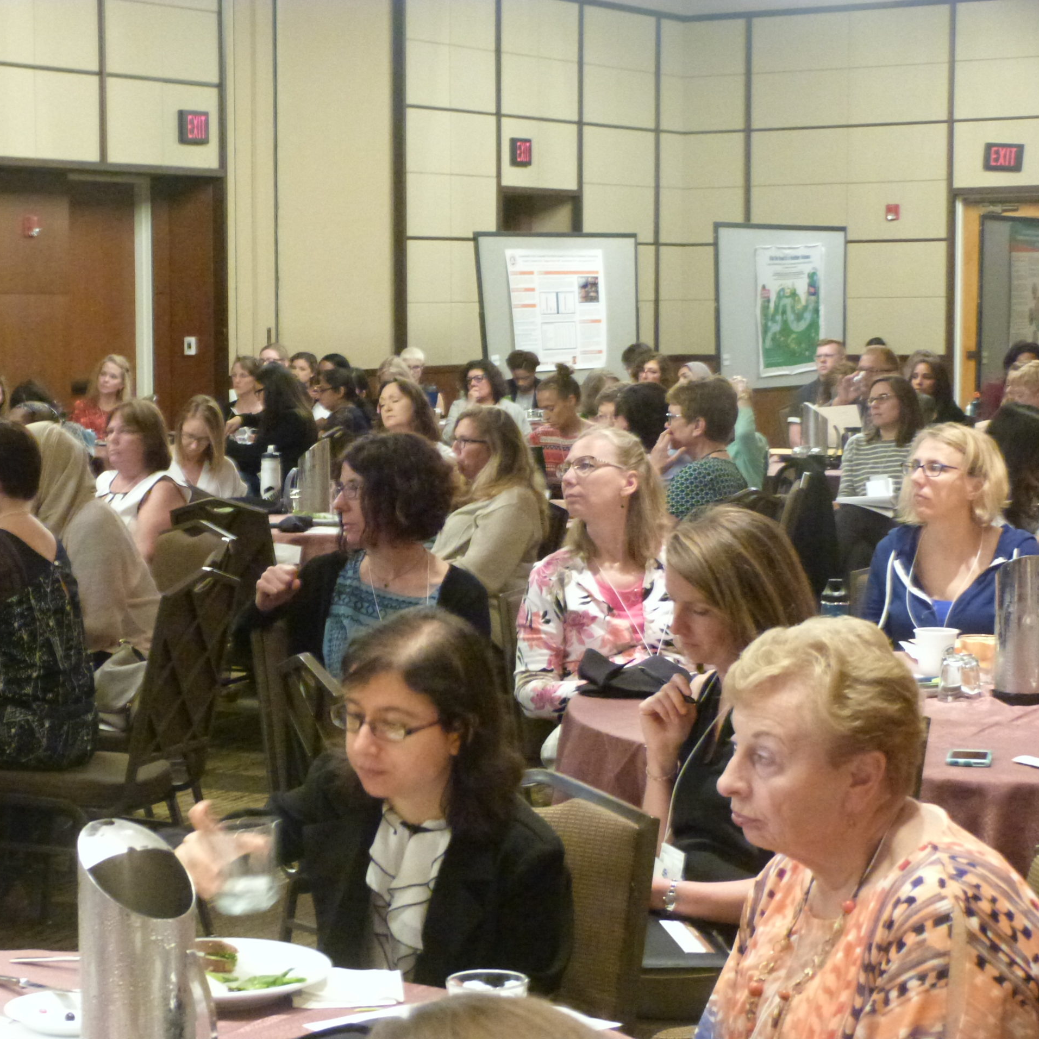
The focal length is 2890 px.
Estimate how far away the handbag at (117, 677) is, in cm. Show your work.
Endpoints: (122, 643), (122, 709)
Physical span ≈ 17.6 cm
Span in the image = 709 - 643 = 66 px
Depth = focal length · physical span / span in the image = 2890 · 17.6 / 66 = 770.7 cm
